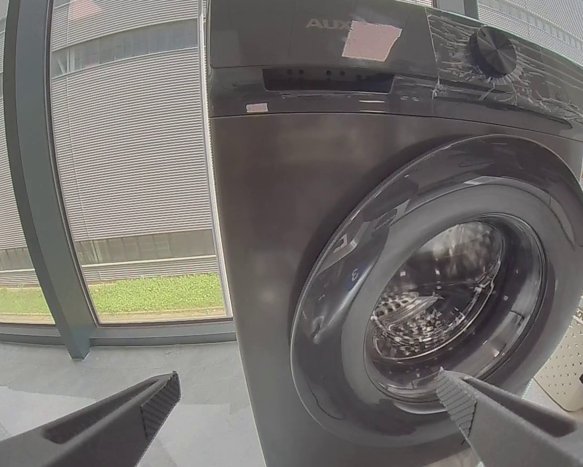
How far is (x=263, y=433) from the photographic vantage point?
1.173ft

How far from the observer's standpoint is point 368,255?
0.821ft

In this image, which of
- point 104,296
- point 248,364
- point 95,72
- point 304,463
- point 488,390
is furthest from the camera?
point 104,296

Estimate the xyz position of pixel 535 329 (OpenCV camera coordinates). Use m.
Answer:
(0.391, 0.154, 0.333)

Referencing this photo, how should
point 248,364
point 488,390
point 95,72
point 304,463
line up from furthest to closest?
1. point 95,72
2. point 304,463
3. point 248,364
4. point 488,390

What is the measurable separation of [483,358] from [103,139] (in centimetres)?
118.2

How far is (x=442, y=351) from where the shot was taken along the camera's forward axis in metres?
0.442

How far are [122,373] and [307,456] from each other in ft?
2.518

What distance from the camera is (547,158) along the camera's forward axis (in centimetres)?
23.8

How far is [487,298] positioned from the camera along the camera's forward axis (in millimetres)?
427

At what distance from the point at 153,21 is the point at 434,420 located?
1258 mm

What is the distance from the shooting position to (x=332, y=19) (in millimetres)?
208

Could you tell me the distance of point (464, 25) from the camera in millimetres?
220

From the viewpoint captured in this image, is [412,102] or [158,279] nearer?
[412,102]

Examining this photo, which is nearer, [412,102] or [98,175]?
[412,102]

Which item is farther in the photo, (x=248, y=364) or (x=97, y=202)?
(x=97, y=202)

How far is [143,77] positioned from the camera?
2.508 feet

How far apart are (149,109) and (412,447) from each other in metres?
1.150

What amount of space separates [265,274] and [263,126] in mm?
144

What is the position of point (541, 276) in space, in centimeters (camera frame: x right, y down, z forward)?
(37.0, 6.3, 31.4)

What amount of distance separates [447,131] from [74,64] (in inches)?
44.19

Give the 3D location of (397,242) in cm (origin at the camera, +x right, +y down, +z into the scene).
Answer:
(10.3, 0.9, 25.6)

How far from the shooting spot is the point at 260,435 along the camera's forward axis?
361 millimetres
